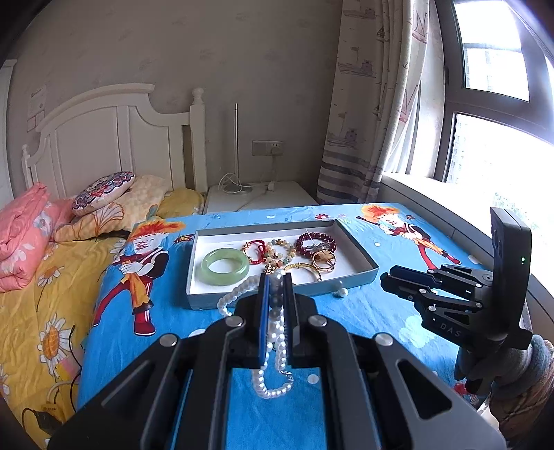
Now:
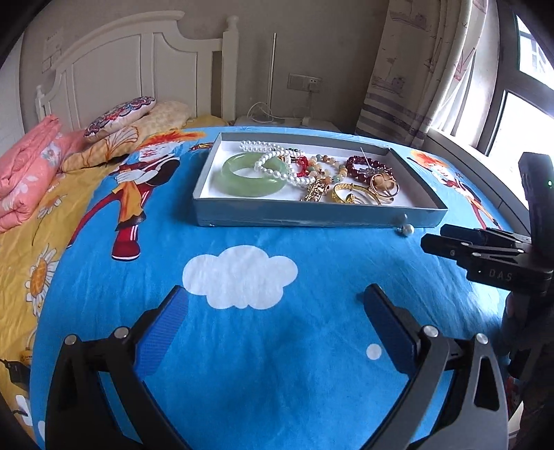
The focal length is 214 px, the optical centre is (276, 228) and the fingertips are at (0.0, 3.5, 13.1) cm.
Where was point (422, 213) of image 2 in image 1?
[356, 276]
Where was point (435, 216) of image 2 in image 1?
[369, 275]
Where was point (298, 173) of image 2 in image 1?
[257, 261]
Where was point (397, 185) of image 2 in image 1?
[337, 254]
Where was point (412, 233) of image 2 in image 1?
[346, 294]
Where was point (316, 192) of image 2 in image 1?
[271, 275]
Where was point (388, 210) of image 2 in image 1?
[324, 282]
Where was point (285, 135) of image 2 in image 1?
[247, 226]
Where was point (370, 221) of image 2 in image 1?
[311, 292]
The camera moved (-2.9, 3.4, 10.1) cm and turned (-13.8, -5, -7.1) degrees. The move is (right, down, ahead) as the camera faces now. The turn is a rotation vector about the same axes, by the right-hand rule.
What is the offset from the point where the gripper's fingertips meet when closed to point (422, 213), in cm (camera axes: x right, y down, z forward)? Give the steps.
In image 1: (356, 276)
Lens distortion: too large to triangulate
Estimated depth ≈ 20.2 cm
Right of the camera ≈ 16.7 cm
Down from the camera ≈ -1.7 cm
Offset = (right, down, depth) - fingertips = (16.7, -1.7, 20.2) - (0.0, 3.5, 13.1) = (16.7, -5.2, 7.1) cm
If I closed now, would that point be between the fingertips? no
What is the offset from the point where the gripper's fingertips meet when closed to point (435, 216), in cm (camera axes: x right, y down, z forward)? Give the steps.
In image 1: (369, 275)
Lens distortion: too large to triangulate
Estimated depth ≈ 20.7 cm
Right of the camera ≈ 19.4 cm
Down from the camera ≈ -1.4 cm
Offset = (right, down, depth) - fingertips = (19.4, -1.4, 20.7) - (0.0, 3.5, 13.1) = (19.4, -4.9, 7.6) cm
If I closed now, would that point be between the fingertips? no
